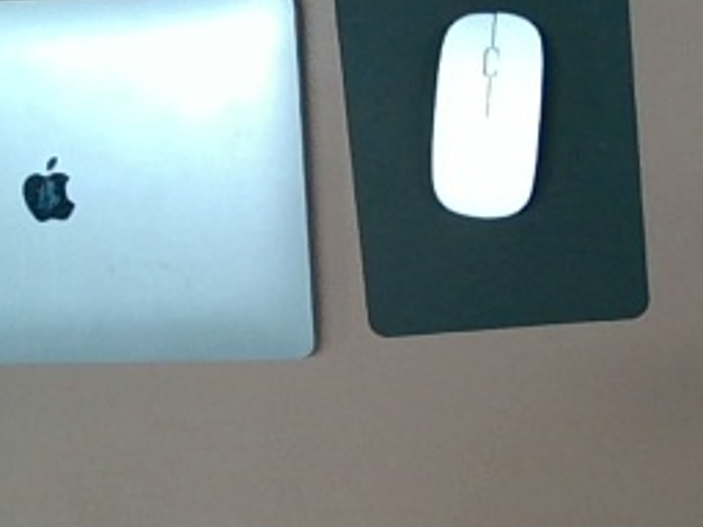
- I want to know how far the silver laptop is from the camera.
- 24 inches from the camera.
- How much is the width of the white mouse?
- It's about 2 inches across.
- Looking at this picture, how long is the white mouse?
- around 4 inches
